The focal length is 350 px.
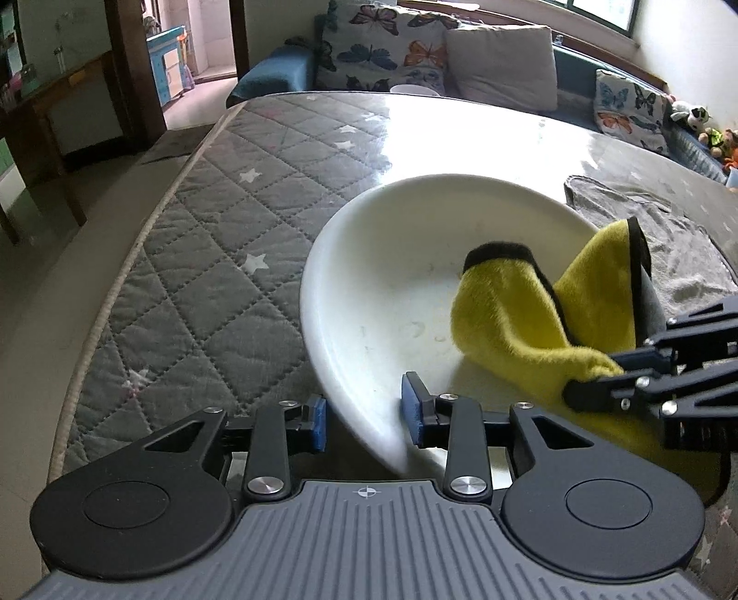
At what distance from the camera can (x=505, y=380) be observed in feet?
0.612

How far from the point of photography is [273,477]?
0.211 feet

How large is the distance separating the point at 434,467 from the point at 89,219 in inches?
78.90

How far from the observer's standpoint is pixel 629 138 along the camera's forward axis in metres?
1.361

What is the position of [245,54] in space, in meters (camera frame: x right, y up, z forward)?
(-0.671, 1.366, 1.440)

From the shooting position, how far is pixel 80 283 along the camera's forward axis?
1.100 meters

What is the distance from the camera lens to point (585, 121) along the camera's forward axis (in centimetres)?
144.1

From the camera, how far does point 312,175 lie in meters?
0.317

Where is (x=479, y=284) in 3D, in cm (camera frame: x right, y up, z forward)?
(5.7, 1.0, 16.9)

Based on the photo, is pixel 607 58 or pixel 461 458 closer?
pixel 461 458

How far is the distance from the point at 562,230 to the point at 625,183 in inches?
11.60

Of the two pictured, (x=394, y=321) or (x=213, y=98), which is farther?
(x=213, y=98)

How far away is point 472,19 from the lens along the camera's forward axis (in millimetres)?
1351

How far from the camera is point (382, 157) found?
1.127ft

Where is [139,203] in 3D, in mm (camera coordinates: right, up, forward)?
(-1142, 500, 1400)

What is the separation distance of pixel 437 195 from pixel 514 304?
10.5 cm

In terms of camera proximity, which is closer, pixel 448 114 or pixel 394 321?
pixel 394 321

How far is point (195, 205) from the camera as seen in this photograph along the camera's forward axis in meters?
0.288

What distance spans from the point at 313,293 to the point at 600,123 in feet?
6.754

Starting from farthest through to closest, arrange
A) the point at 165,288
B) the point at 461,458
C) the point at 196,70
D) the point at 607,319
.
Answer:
the point at 196,70
the point at 165,288
the point at 607,319
the point at 461,458

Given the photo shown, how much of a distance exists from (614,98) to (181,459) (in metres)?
2.256

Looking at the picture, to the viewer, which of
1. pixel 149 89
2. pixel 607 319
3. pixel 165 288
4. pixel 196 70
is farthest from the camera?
pixel 196 70

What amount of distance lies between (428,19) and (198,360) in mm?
1693
